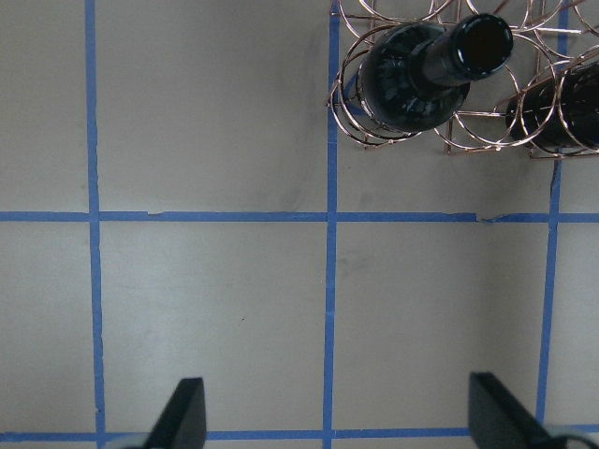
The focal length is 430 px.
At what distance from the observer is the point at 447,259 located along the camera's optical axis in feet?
1.51

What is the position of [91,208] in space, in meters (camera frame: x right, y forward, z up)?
(-0.219, 0.442, 0.014)

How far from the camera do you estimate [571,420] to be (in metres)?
0.48

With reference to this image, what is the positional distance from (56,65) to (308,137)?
259 millimetres

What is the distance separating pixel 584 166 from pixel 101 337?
541 mm

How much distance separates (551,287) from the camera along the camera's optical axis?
18.44 inches

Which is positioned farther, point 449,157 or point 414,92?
point 449,157

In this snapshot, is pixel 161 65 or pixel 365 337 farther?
pixel 365 337

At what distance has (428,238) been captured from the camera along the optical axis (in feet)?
1.50

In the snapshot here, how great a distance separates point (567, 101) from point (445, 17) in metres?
0.16

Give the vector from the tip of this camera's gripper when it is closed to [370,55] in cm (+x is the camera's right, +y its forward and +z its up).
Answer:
(3.2, 12.3, 16.9)

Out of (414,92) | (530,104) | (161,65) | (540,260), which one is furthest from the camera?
(540,260)

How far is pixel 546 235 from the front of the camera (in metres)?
0.46

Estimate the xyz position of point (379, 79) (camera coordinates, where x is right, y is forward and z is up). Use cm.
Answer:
(4.7, 27.5, 9.0)

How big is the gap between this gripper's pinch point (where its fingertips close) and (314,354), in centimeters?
31.7

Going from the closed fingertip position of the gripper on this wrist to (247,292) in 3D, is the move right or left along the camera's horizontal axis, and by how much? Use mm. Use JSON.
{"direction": "left", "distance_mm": 72}

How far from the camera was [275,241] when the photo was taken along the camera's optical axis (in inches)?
17.80

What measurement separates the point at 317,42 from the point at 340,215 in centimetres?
17.6

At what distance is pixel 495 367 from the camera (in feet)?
1.56

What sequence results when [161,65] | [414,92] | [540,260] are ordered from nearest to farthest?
[414,92] → [161,65] → [540,260]

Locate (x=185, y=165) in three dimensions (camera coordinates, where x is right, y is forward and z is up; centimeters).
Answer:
(-12.2, 44.1, 5.8)

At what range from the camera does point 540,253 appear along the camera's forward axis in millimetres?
464

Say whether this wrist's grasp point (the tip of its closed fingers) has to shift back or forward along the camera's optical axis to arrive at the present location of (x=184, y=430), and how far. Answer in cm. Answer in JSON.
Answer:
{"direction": "back", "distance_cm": 4.0}

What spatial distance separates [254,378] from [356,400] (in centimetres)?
11.4

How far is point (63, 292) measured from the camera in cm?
44.9

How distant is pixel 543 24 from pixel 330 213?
272mm
